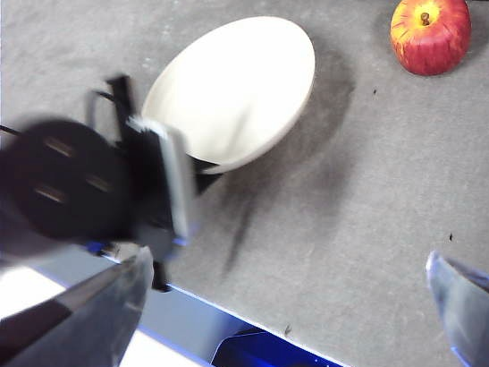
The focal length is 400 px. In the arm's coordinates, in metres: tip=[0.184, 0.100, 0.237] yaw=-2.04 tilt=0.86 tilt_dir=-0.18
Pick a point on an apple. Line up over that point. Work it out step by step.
Apple: at (429, 31)
Spot straight below the gripper: (375, 330)
Offset right in the picture ≈ 0.072 m
Offset up in the picture ≈ 0.233 m
Picture right, in the arm's axes = (cos(yaw), sin(yaw)) = (cos(-2.04), sin(-2.04)) = (-0.452, -0.892)
Picture up, in the arm's axes = (-sin(yaw), cos(yaw)) = (0.892, -0.452)
Move = offset right × picture right + offset up × picture up = 0.072 × (-0.452, -0.892) + 0.233 × (0.892, -0.452) = (0.175, -0.170) m
New position = tip + move = (0.184, 0.100) + (0.175, -0.170) = (0.359, -0.070) m
Length of the move = √(0.175² + (-0.170)²) = 0.244 m
Already lined up (within 0.02 m)? 0.244 ≥ 0.02, so no
